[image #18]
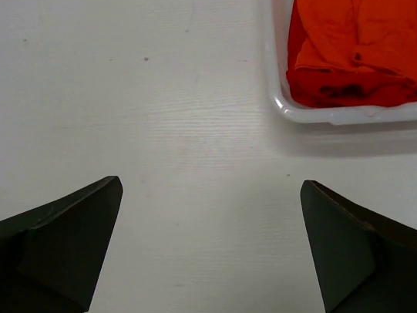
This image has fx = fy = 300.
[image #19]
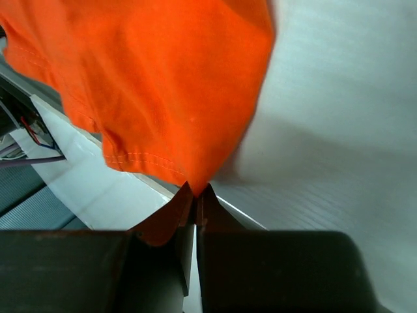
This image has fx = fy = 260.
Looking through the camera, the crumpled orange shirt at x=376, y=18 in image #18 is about 350 mm away.
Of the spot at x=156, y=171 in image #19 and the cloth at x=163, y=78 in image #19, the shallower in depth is the cloth at x=163, y=78 in image #19.
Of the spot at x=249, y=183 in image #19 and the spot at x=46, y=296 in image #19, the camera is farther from the spot at x=249, y=183 in image #19.
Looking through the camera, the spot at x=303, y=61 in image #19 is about 74 mm away.
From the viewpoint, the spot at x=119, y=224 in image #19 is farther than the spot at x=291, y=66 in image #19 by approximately 315 mm.
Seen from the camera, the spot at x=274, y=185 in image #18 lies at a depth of 403 mm.
